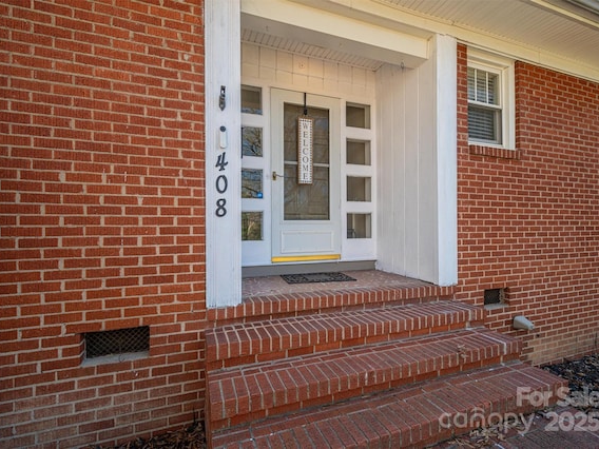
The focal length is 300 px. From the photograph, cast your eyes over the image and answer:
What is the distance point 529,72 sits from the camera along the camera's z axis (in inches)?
145

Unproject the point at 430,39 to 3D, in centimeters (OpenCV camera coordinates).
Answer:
(134, -190, 317)

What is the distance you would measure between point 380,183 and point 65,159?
3.25 meters

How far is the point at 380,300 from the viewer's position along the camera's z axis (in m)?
2.77

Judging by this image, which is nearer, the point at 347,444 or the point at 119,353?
the point at 347,444

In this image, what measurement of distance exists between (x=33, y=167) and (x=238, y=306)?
165cm

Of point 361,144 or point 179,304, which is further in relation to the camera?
point 361,144

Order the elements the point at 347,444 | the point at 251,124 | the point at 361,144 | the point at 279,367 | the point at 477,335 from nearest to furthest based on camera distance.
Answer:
the point at 347,444, the point at 279,367, the point at 477,335, the point at 251,124, the point at 361,144

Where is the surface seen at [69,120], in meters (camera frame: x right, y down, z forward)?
(-1.53, -0.69, 1.94)

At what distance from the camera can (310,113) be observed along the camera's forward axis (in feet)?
12.2

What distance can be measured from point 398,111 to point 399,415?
3125 millimetres

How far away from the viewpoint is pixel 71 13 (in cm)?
194

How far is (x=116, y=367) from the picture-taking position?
79.5 inches

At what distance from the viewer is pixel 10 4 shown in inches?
71.5

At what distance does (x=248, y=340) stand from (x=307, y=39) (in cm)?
267

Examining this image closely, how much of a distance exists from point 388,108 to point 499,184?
5.06 ft

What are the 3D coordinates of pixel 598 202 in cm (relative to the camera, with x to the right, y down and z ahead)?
(395, -29, 418)

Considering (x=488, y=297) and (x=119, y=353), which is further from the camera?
(x=488, y=297)

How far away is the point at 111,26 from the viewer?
6.67ft

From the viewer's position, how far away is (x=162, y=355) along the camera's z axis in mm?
2129

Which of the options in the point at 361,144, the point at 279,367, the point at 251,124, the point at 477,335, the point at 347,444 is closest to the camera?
the point at 347,444

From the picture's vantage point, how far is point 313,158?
3742 millimetres

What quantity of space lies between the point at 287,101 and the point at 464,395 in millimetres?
3243
